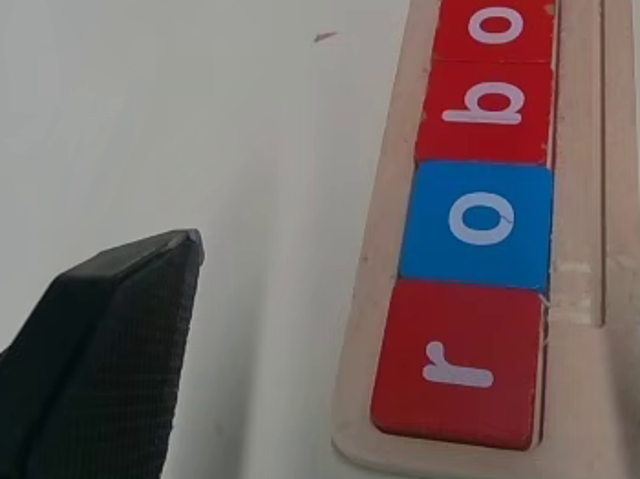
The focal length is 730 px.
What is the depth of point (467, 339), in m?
0.129
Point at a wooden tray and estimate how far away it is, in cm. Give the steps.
Pixel: (595, 205)
Edge pixels: (372, 194), (637, 199)
Size in pixels = √((637 - 372)² + (199 - 194)²) = 265 px
Actual size ≈ 5.5 cm
Distance from the camera = focal length · actual size / size in pixels = 730 · 5.5 / 265 = 15.2 cm
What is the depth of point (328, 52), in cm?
19.2
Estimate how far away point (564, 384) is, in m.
0.126
